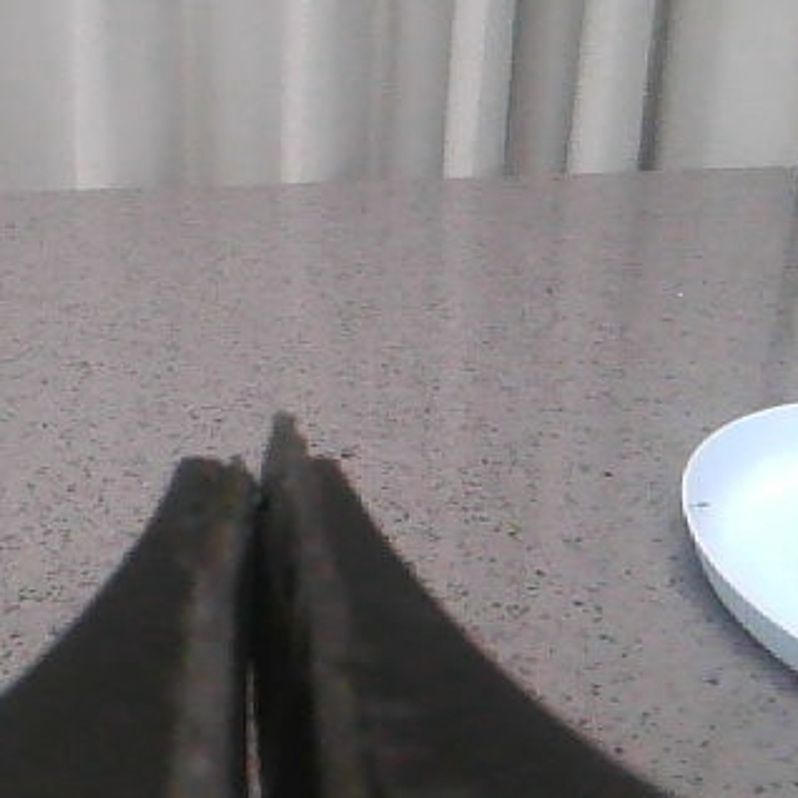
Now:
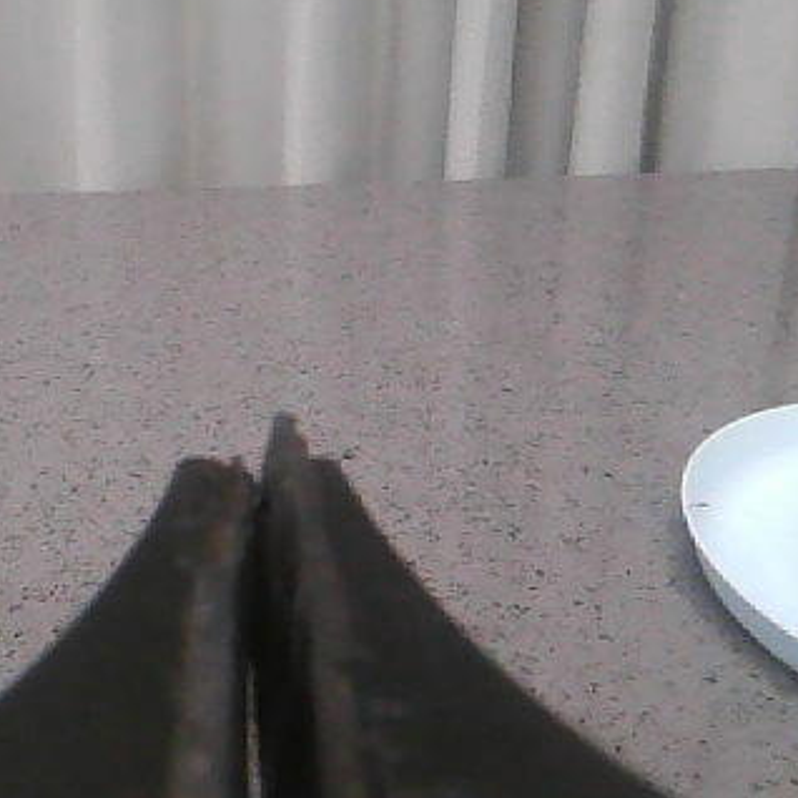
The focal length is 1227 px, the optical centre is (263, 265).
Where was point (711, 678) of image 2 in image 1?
[712, 680]
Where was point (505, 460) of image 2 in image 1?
[504, 460]
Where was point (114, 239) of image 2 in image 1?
[111, 238]
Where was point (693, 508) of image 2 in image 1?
[694, 508]
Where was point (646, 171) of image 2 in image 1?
[645, 169]
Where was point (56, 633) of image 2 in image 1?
[53, 634]
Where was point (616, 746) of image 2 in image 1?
[616, 748]
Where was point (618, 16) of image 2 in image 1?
[617, 14]
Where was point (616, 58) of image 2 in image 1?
[614, 57]
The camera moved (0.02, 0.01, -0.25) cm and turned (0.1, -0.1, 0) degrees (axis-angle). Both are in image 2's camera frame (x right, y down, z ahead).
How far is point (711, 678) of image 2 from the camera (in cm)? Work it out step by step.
Match in image 1: (712, 680)
Lens distortion: small
With the camera's turn undone = (712, 680) rotated by (-0.1, 0.1, 0) degrees = (715, 683)
Disparity in y = 683 - 678 = 5 px, too small to triangulate
Depth by eye ≈ 36.1 cm
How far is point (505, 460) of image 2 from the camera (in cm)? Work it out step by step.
Match in image 1: (504, 460)
Lens distortion: small
With the camera's turn undone = (504, 460) rotated by (-0.1, 0.1, 0) degrees = (506, 462)
Disparity in y = 462 - 460 = 2 px, too small to triangulate
Depth by eye ≈ 47.2 cm
